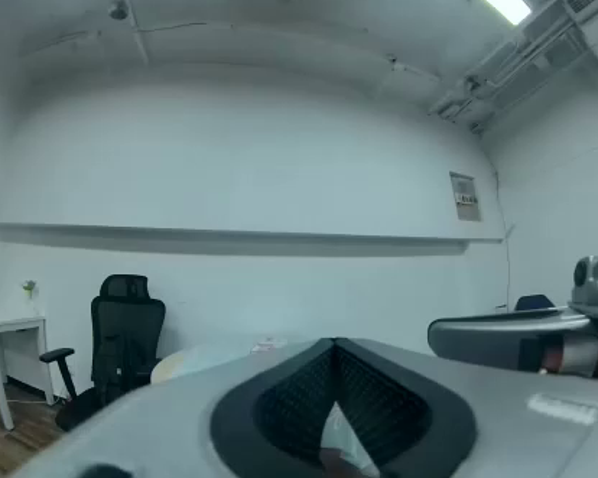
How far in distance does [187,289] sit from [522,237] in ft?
11.52

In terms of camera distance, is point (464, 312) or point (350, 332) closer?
point (350, 332)

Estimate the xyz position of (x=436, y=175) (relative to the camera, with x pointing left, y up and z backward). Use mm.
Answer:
(-1449, 681, -1982)

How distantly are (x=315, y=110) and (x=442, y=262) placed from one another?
197.9 centimetres

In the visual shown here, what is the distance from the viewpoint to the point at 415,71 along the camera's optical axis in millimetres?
1584

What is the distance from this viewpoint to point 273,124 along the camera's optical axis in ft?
5.60

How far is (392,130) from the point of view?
1.97 metres

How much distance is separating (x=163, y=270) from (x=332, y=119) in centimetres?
189.1

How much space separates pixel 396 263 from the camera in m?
1.86

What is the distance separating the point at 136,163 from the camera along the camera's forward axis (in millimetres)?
1432

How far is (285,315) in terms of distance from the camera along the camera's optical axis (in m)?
1.60

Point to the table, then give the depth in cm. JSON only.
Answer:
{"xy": [185, 364], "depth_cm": 91.3}

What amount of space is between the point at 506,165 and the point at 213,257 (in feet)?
11.58

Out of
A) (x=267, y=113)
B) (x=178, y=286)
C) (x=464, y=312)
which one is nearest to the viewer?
(x=178, y=286)

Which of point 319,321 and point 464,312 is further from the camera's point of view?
point 464,312

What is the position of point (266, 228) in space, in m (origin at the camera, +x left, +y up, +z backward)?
(0.229, 0.071, -1.534)

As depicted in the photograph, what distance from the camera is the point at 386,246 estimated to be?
1.88 meters

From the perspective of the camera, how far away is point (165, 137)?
4.954 ft
